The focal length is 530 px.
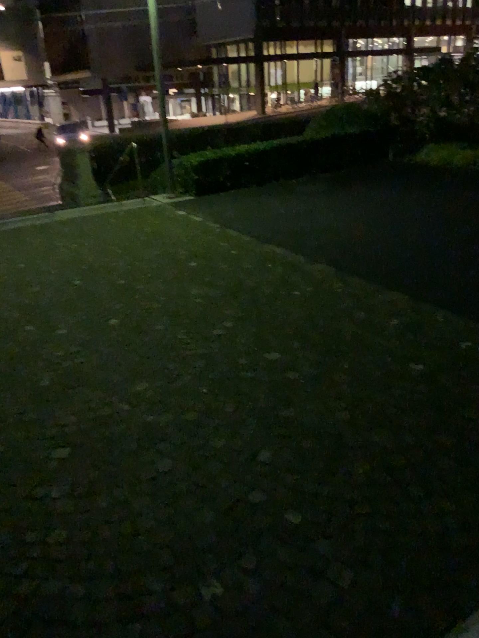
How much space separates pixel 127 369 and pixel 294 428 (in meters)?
1.36

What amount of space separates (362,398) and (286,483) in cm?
84

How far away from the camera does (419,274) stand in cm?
491

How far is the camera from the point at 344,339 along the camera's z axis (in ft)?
12.7

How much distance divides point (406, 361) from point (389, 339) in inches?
13.2

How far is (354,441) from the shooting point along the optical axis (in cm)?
277

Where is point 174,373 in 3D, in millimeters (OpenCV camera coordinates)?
(-431, 418, 3596)

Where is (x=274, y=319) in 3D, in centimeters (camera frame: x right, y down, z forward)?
(29, 6, 427)

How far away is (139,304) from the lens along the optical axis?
477 centimetres

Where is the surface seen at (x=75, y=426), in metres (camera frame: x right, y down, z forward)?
(-0.95, 0.66, 3.08)

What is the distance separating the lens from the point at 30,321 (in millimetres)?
4570

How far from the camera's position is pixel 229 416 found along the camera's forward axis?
3.10m

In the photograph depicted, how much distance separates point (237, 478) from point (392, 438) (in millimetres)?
837

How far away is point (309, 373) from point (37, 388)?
1.79m

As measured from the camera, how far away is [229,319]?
433 cm

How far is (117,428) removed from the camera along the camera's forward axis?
3037mm

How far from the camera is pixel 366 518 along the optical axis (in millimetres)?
2289
